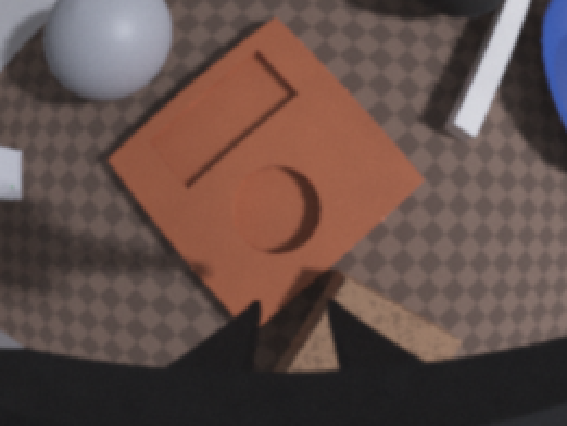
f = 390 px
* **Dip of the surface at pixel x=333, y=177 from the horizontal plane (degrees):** 0
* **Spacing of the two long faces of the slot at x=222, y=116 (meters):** 0.03
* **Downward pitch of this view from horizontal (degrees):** 89
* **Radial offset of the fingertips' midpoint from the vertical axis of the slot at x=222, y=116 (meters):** 0.09
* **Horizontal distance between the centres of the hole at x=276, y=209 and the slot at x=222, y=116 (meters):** 0.05
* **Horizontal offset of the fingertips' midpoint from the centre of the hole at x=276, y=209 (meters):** 0.04
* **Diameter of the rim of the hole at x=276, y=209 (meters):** 0.04
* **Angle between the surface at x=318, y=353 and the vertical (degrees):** 90
